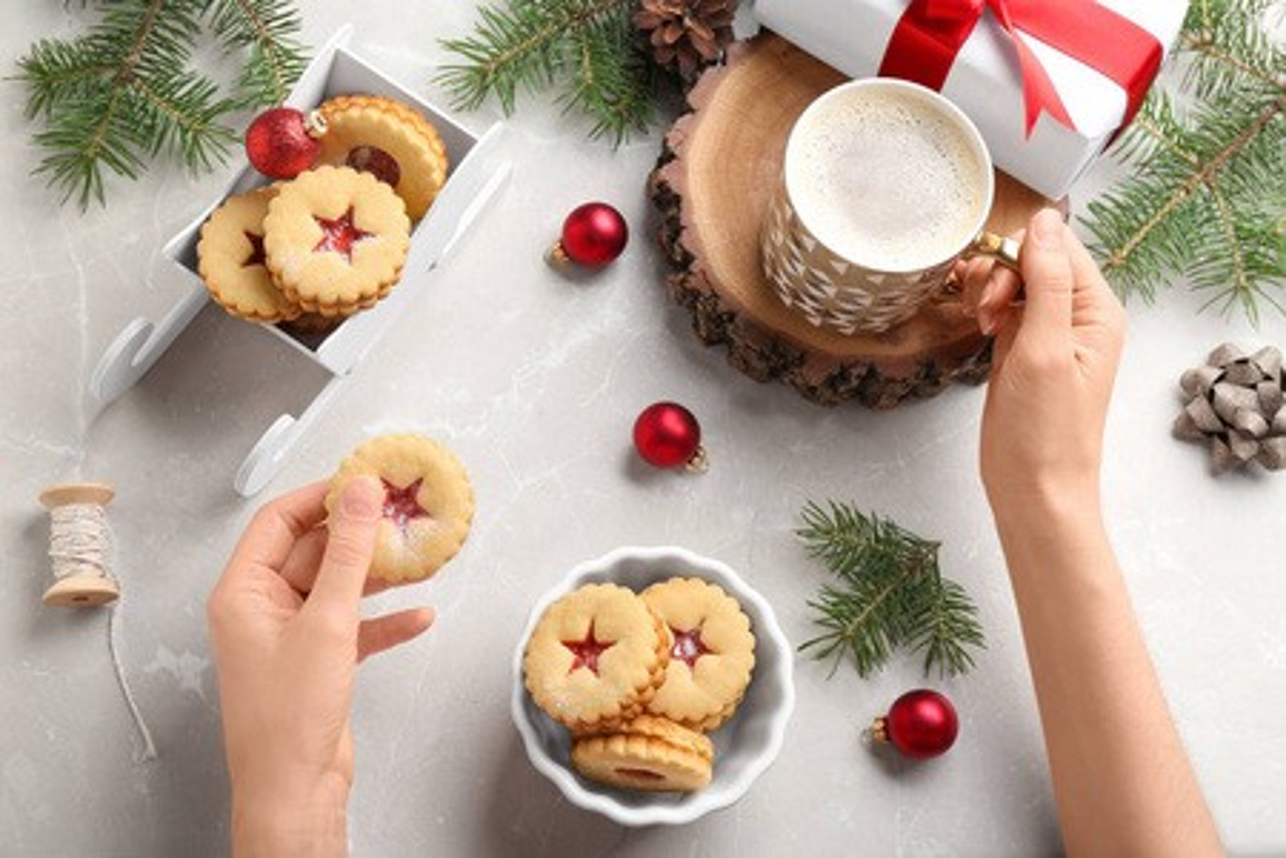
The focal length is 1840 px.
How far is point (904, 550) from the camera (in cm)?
83.8
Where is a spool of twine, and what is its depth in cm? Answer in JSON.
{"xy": [87, 567], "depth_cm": 81.1}
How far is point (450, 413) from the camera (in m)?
0.86
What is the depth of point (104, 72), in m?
0.85
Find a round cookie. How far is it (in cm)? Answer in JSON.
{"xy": [701, 653], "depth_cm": 77.9}
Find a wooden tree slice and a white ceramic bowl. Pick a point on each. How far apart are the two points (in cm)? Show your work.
Wooden tree slice: at (727, 244), depth ≈ 82.3 cm
White ceramic bowl: at (730, 739), depth ≈ 80.4 cm
Offset across the image ≈ 21.7 cm
Depth offset = 82.3 - 80.4 = 1.9 cm
Straight-line distance = √(offset across the image² + depth offset²) = √(21.7² + 1.9²) = 21.8 cm
